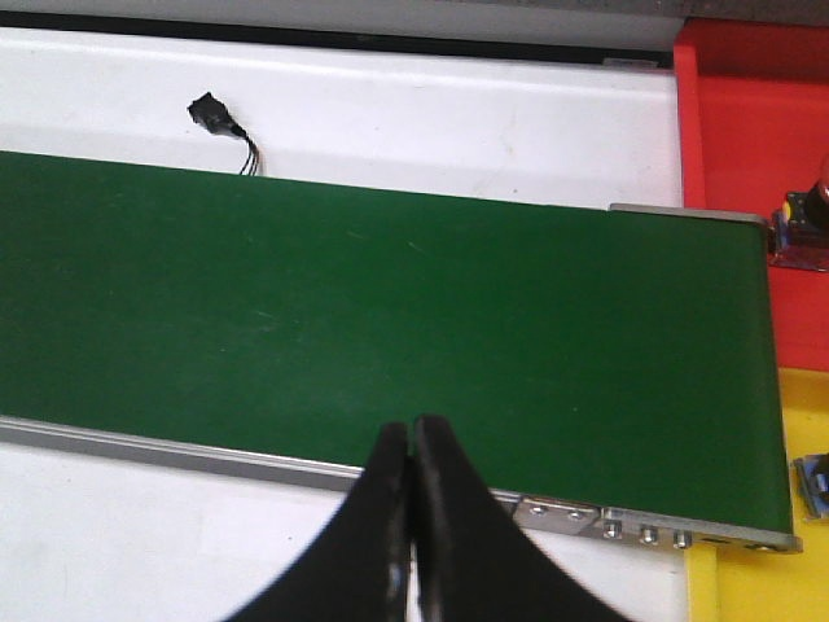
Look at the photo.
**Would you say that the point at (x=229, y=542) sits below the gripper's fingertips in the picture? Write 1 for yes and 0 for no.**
1.

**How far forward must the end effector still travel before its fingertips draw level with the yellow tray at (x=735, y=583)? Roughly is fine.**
15 centimeters.

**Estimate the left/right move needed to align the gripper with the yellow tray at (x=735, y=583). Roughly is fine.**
15 centimeters right.

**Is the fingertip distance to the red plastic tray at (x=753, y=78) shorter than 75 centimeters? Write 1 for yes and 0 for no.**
1

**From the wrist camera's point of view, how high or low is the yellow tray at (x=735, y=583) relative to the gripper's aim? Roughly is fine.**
17 centimeters down.

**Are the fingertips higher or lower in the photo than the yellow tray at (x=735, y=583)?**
Higher.

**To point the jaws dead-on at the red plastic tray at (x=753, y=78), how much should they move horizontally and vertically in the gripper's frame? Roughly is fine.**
23 centimeters right, 6 centimeters up.

